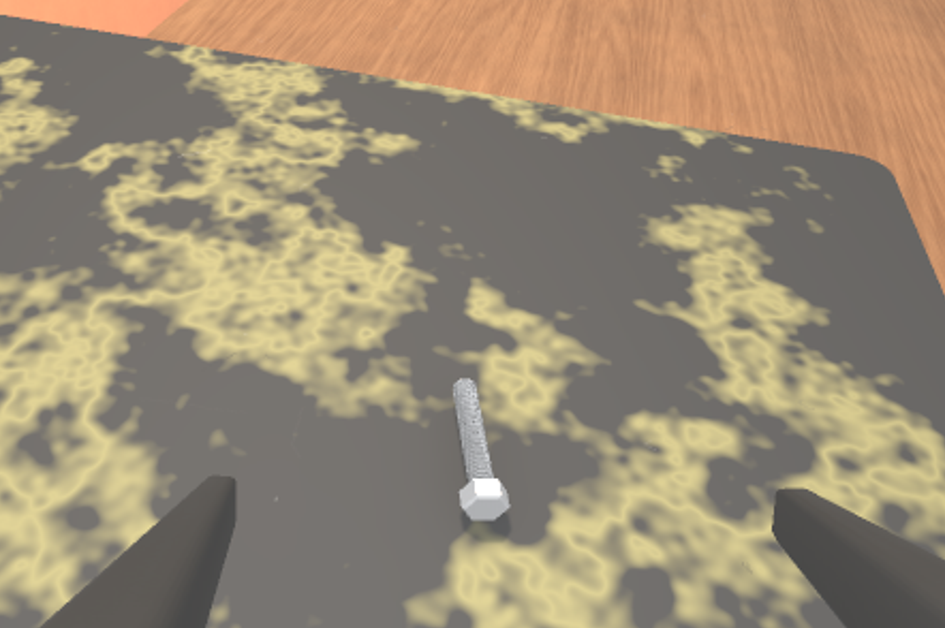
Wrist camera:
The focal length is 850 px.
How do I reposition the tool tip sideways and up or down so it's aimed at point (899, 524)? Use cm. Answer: 9.9 cm to the right, 3.0 cm down
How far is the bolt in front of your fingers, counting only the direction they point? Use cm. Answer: ~4.4 cm
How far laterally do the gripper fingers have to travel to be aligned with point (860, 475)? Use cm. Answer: 9.6 cm to the right
